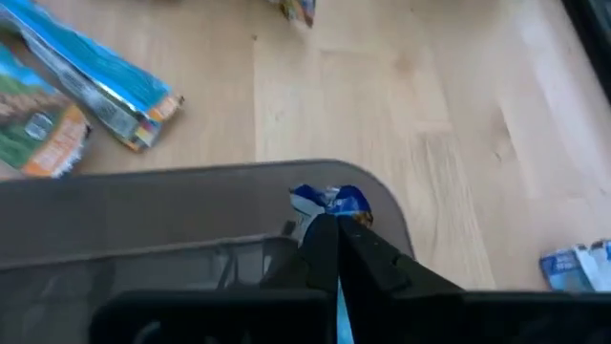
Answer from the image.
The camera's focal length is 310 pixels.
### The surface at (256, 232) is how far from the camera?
16.4 cm

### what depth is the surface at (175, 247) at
15.4 cm

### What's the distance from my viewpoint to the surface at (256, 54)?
20.5 cm

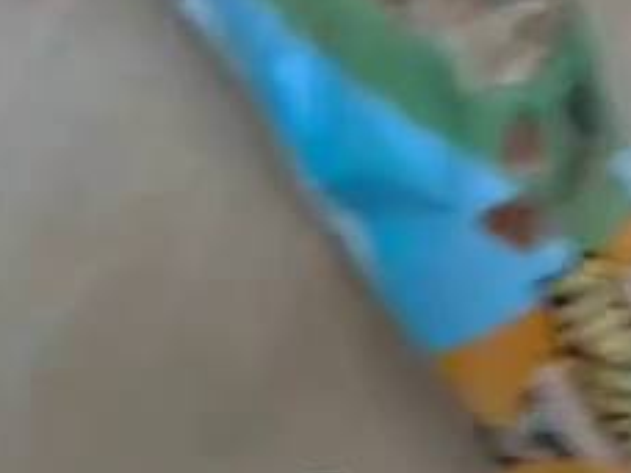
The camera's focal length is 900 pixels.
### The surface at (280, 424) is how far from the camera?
12.2 cm

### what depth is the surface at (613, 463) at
11.3 cm

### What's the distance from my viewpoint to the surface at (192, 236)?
12.0 cm

